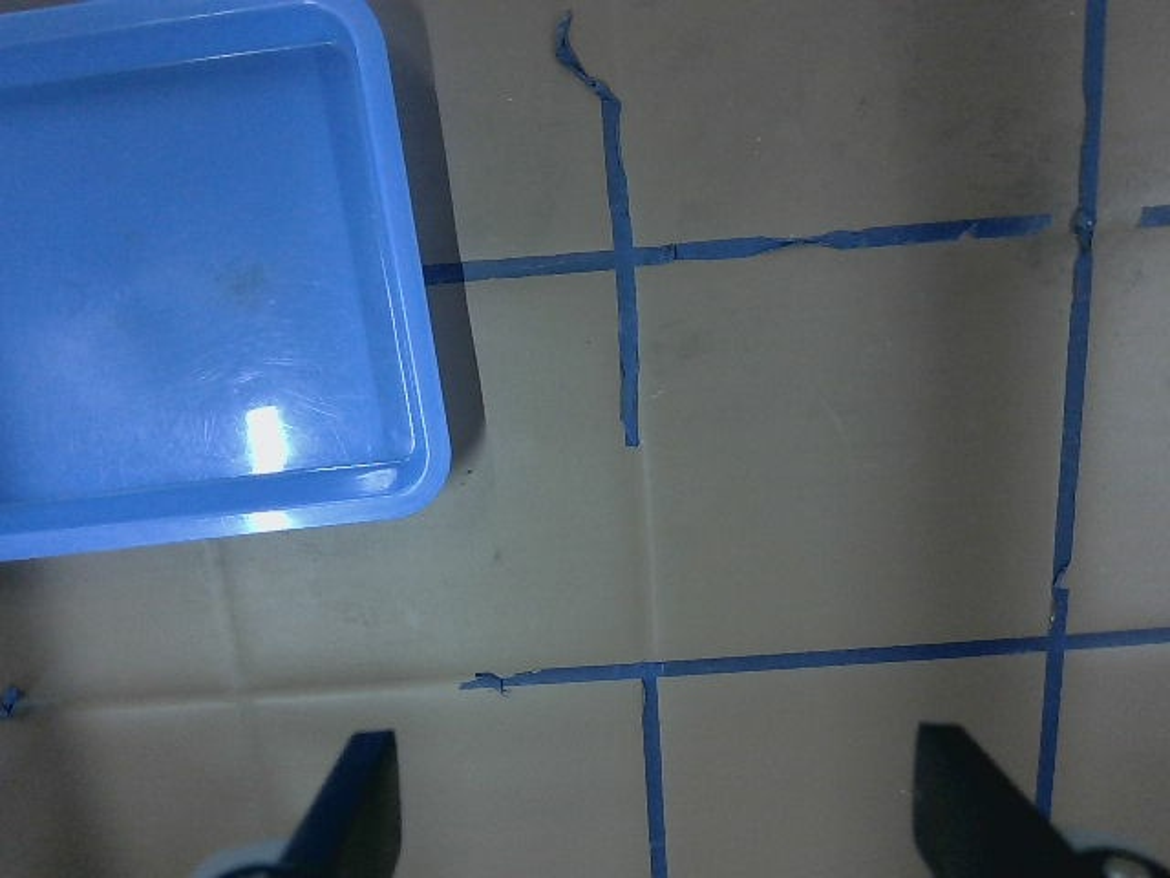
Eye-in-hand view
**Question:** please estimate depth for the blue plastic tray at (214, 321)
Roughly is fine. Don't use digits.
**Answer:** forty-five centimetres

